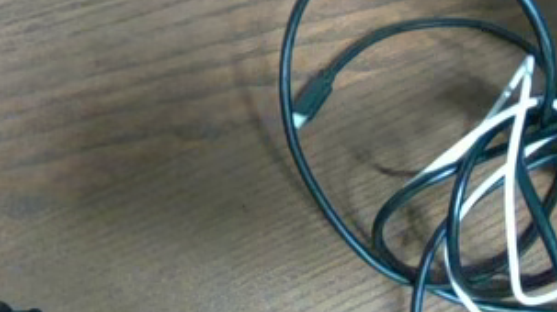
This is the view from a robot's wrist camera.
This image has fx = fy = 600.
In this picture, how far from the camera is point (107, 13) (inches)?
11.8 in
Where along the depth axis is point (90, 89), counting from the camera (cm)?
28.6 cm
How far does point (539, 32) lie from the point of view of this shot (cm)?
29.1 cm
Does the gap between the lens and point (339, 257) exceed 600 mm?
no
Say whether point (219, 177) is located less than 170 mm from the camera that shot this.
no
